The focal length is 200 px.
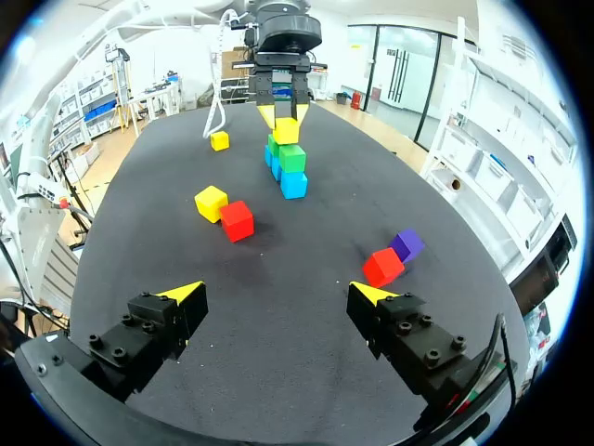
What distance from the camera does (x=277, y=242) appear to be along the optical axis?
0.725 feet

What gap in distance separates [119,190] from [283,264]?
1.120ft

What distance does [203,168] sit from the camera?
0.323 m

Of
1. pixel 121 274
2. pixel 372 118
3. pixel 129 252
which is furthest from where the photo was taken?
pixel 372 118

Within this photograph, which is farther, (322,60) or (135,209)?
(322,60)

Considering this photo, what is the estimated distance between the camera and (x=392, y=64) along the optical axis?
2.376 metres

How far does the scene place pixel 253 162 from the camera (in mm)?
342

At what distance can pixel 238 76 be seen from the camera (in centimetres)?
234.8

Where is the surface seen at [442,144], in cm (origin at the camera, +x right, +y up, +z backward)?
(109.6, 50.6, -97.3)

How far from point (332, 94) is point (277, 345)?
4569 millimetres

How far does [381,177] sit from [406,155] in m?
2.395

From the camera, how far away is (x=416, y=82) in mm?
2187

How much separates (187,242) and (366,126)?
3.179 m

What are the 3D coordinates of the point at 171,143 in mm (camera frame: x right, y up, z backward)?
(-281, 181, -402)

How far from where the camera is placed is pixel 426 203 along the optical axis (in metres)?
0.292

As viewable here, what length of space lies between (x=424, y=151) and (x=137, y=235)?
10.946ft

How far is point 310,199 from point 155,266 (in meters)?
0.222

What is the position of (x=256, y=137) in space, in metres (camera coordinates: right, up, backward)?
(-0.065, 0.180, -0.420)

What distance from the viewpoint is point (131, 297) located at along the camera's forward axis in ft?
0.494

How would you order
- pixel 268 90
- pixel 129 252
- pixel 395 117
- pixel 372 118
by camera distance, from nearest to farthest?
pixel 129 252 < pixel 268 90 < pixel 395 117 < pixel 372 118

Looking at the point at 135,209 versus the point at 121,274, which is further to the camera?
the point at 135,209

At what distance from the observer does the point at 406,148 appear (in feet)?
7.562

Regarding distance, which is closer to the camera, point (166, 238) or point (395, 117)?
point (166, 238)
